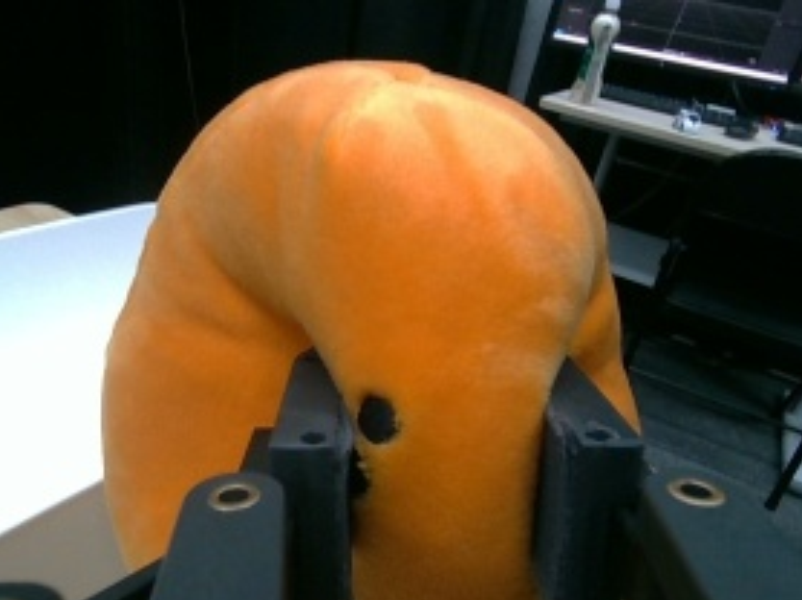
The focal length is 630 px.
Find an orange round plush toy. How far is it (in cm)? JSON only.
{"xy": [379, 235], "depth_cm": 7.5}
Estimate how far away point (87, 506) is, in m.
0.190
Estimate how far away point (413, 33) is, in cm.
177.3
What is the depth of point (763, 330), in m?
1.312
